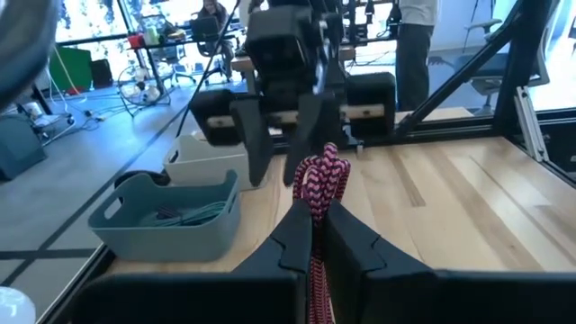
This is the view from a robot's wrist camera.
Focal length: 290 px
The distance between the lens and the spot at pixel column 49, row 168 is 278.2 cm.
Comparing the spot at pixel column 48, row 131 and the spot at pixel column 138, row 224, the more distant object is the spot at pixel column 48, row 131.
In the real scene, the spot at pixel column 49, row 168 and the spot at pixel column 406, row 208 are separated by 340.8 cm, point to point.
